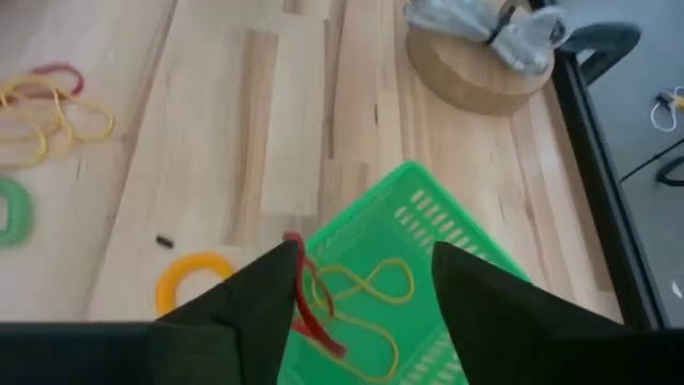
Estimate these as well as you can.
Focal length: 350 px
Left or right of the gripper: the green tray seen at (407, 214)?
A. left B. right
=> B.
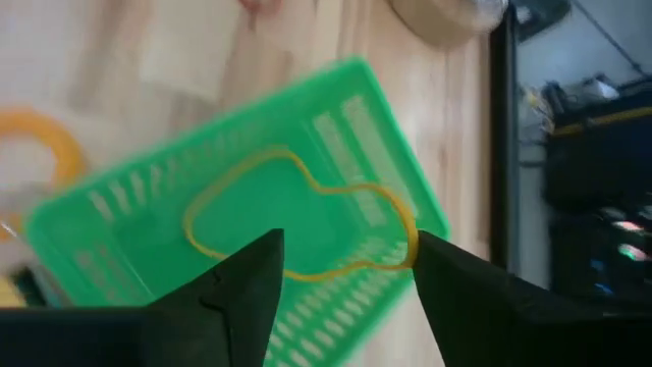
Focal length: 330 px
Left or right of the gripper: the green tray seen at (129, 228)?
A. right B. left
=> B.
